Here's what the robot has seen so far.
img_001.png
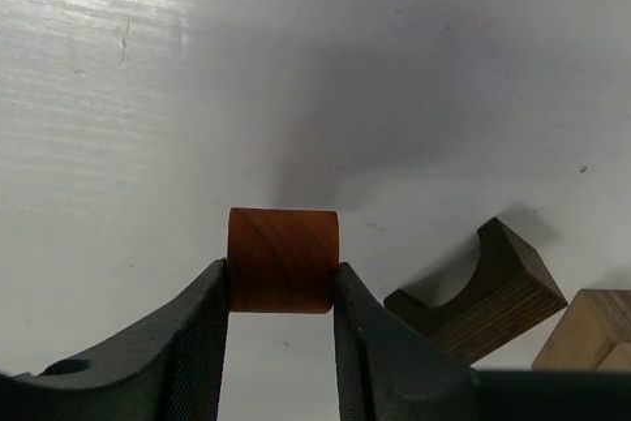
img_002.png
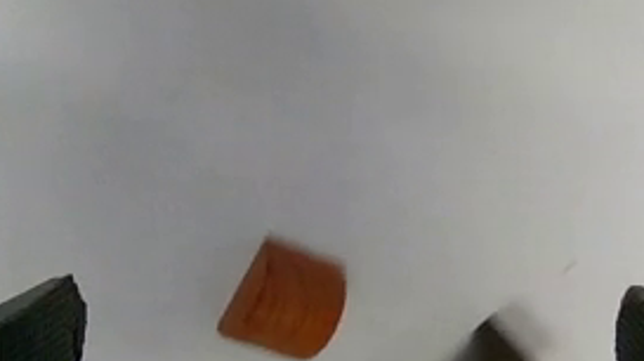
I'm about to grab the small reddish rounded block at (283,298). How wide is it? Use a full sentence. The small reddish rounded block at (283,298) is roughly 3 cm across.
